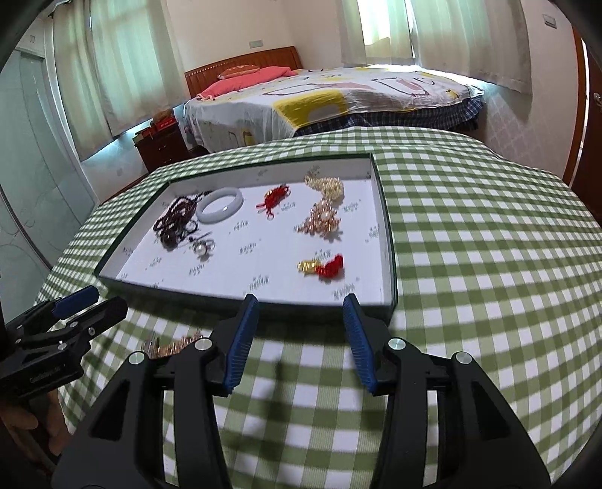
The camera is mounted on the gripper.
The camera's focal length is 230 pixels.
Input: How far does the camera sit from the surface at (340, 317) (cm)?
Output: The surface at (340, 317) sits about 14.3 centimeters away.
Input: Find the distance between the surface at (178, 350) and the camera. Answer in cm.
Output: 15.6 centimeters or so.
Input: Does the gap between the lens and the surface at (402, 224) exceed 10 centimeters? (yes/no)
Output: yes
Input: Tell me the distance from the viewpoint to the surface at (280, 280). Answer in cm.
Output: The camera is 19.6 centimeters from the surface at (280, 280).
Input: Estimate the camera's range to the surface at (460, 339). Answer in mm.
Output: The camera is 126 millimeters from the surface at (460, 339).
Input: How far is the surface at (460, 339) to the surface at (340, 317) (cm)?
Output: Straight line: 9.2 centimeters.
